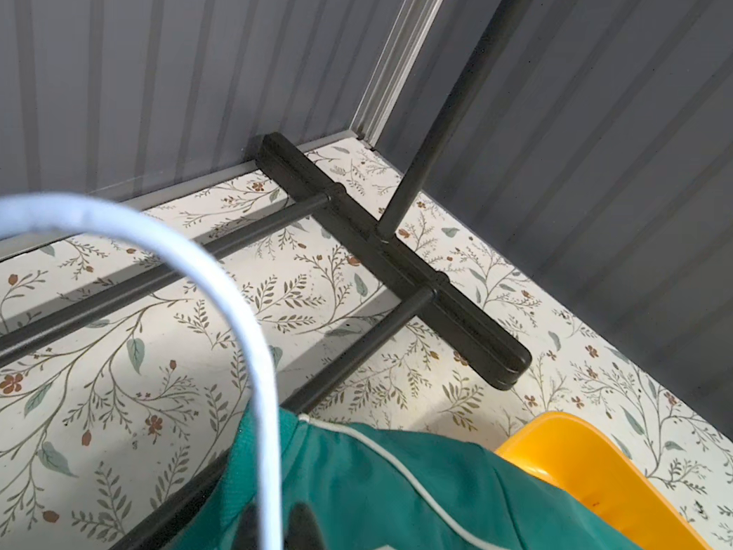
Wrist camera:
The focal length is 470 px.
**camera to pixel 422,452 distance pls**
Maybe 26.6 cm.

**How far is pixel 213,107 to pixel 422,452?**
My estimate is 41.4 cm.

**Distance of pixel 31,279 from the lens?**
Close to 35.8 cm.

